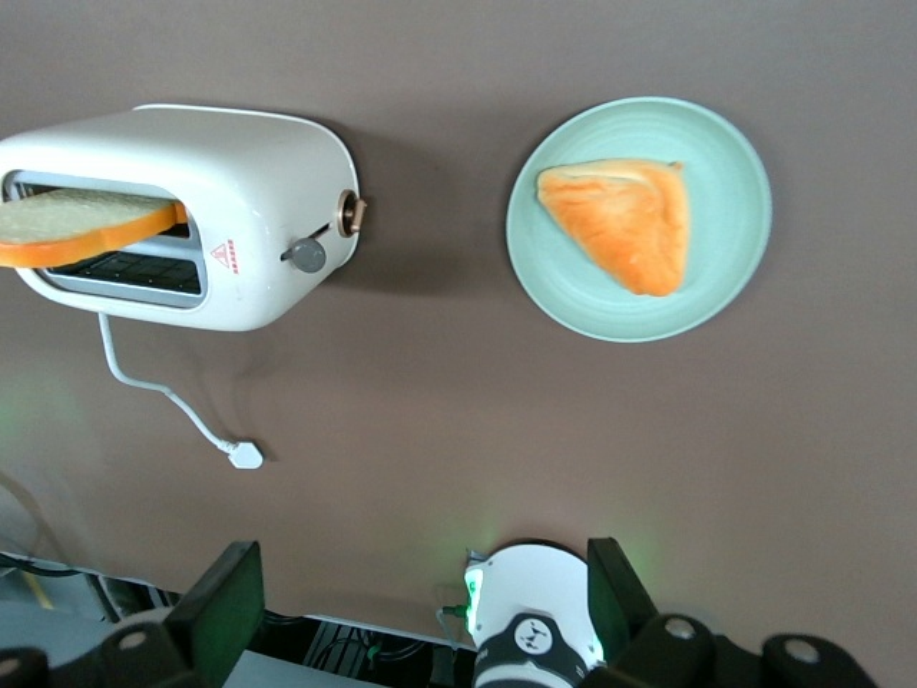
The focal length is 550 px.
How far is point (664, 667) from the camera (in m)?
0.08
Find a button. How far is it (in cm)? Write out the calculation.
Location: (304, 257)
Endpoints: (293, 243), (320, 270)
Size in the image = √((320 - 293)² + (270 - 243)²) = 38 px
Real size ≈ 2.5 cm
Depth = focal length · real size / size in the image = 550 · 2.5 / 38 = 36.2 cm
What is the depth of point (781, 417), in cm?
51.6
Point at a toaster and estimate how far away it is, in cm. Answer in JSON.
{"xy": [217, 188], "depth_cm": 34.4}
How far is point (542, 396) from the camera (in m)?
0.56
